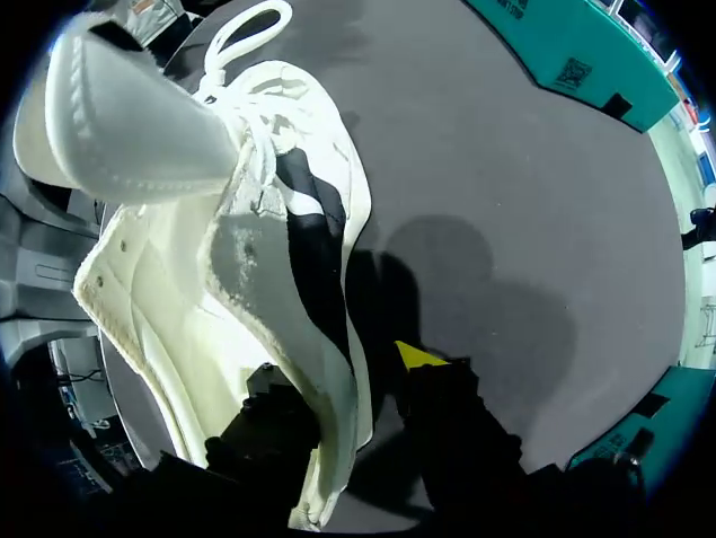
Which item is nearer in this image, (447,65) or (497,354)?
(497,354)

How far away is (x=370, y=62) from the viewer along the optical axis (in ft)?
0.551

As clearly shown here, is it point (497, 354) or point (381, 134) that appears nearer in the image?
point (497, 354)

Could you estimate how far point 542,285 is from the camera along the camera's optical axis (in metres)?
0.133

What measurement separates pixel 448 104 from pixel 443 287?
5.89 inches

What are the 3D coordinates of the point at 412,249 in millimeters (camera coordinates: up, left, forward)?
(12, -34, 147)

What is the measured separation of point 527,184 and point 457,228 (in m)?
0.074

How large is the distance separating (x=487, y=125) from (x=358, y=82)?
119 mm

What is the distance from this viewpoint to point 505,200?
5.59 inches

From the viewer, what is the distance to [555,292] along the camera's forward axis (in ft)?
0.428

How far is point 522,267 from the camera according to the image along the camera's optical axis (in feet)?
0.447

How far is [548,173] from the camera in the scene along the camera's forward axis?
138 mm

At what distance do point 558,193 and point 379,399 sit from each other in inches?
8.21

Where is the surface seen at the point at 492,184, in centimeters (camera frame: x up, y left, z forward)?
(6.0, -9.6, 14.4)

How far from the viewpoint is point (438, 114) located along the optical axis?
154 millimetres

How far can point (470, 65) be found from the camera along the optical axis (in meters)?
0.156

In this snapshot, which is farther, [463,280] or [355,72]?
[355,72]

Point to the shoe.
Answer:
[223,281]
